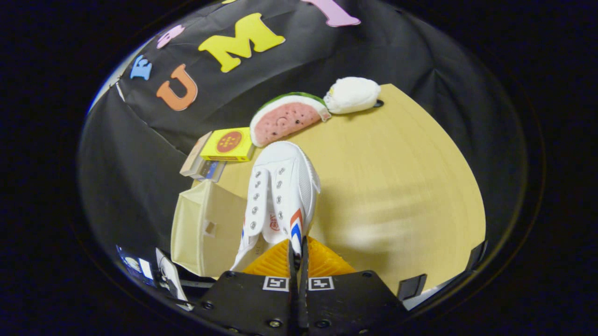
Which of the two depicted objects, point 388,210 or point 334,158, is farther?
point 334,158

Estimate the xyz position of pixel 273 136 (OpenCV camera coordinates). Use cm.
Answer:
(-10.5, -13.6, 50.6)

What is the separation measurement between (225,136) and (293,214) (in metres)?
0.635

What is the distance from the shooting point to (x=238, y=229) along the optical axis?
32.4 centimetres

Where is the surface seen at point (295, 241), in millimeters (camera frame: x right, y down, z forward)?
(-7, 70, 116)

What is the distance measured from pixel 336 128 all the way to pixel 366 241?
0.386 m

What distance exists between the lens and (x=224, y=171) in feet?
2.038

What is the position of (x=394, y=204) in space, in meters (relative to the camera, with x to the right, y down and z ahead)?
(0.180, 0.076, 0.252)

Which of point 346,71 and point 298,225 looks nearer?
point 298,225

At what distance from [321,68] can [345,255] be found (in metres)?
0.766

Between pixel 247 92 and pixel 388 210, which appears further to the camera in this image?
pixel 247 92

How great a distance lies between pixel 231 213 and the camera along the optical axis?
0.328 meters

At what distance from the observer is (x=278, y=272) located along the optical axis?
7.7 centimetres

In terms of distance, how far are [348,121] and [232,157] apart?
46.0 centimetres

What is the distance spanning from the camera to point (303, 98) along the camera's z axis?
0.438 meters

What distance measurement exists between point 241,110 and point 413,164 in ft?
2.665

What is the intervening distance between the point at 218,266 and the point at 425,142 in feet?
1.913

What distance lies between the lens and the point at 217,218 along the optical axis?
281mm

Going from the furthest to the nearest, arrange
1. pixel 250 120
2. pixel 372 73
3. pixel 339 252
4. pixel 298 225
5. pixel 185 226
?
pixel 250 120, pixel 372 73, pixel 185 226, pixel 339 252, pixel 298 225

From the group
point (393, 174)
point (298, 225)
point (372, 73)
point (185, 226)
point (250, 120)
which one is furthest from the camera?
point (250, 120)

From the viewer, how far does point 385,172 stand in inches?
11.86

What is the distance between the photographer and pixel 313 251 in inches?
4.23

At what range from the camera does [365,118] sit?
16.83 inches
